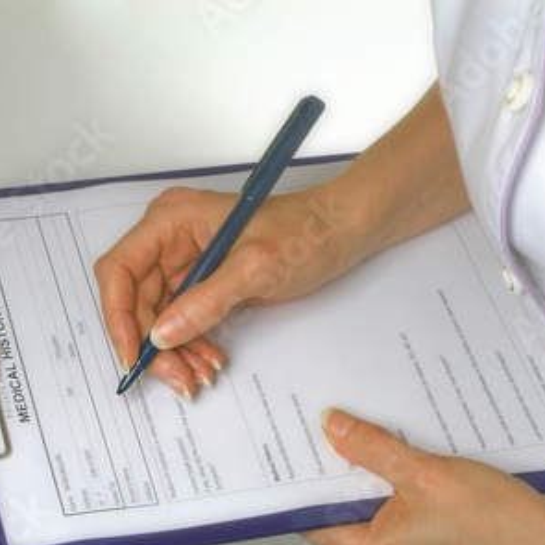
At its longest, the pen at (242, 211) measures roughly 15.6 centimeters.
